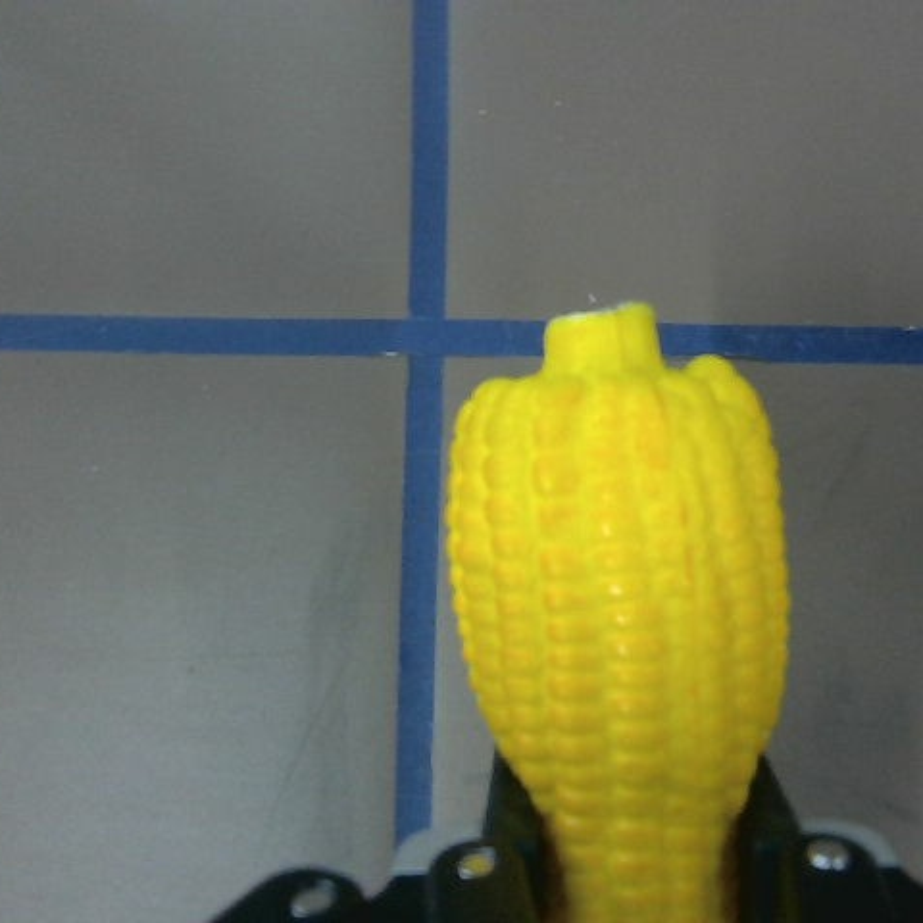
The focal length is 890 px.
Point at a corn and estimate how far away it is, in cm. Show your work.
Position in the image: (618, 548)
Opposite edges: (460, 629), (786, 604)
Span in the image = sqrt((786 - 460)^2 + (629 - 604)^2) = 327 px
Real span: about 4.7 cm
Distance from the camera = focal length * real span / span in the image = 890 * 4.7 / 327 = 12.8 cm
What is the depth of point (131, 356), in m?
0.245
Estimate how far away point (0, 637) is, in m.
0.246
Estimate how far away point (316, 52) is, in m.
0.243
